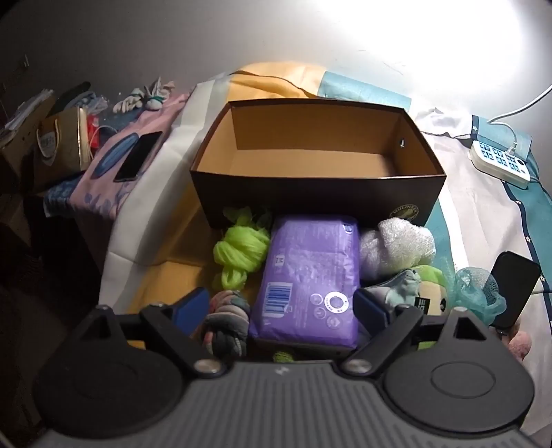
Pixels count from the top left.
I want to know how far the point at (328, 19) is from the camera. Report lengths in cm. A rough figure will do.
47
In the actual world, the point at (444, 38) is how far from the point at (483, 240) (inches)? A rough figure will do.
20
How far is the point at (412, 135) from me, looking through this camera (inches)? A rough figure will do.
15
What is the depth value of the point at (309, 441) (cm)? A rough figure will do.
4
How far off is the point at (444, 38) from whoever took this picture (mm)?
407
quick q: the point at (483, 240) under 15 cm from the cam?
No
